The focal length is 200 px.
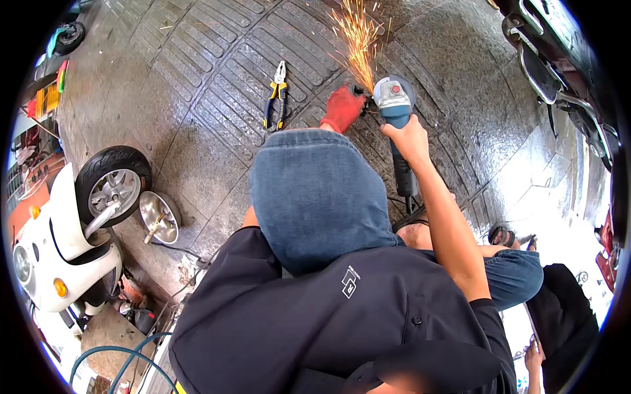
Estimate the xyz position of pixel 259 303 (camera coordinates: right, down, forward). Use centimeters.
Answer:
(-4.9, 9.0, 14.7)

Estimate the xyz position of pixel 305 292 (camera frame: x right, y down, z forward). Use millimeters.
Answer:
(-11, 82, 160)

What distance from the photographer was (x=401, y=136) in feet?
1.213

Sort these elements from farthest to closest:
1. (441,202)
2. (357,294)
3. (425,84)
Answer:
(425,84) → (441,202) → (357,294)

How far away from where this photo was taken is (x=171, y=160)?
0.609m

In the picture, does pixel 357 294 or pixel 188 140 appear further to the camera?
pixel 188 140

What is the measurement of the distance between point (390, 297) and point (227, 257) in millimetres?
199

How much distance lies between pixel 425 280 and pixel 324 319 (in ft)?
0.538

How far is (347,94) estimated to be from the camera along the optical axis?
380mm

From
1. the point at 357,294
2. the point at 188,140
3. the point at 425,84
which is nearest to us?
the point at 357,294

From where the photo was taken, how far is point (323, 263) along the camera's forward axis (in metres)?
0.217

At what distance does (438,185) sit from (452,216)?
61 mm

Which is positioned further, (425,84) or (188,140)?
(188,140)

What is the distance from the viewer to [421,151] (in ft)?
1.132

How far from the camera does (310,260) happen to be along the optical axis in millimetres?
213

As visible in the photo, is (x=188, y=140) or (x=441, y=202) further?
(x=188, y=140)

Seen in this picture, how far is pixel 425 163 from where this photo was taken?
33.3 centimetres

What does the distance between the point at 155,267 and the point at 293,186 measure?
49.91 inches

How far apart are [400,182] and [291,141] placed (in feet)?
1.092

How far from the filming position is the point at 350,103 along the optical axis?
37.7cm

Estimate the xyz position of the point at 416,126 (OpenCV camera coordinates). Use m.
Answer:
(0.205, -0.147, 0.369)

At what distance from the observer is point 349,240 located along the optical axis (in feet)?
0.635

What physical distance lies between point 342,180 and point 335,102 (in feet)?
0.979
